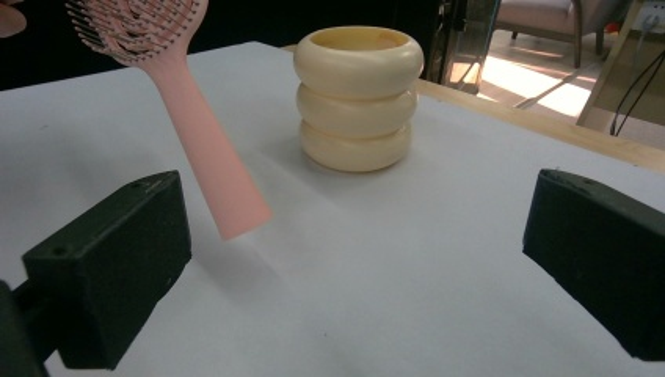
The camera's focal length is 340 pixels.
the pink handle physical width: 1 in
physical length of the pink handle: 4 in
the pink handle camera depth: 7 in
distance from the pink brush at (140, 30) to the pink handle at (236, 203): 4 in
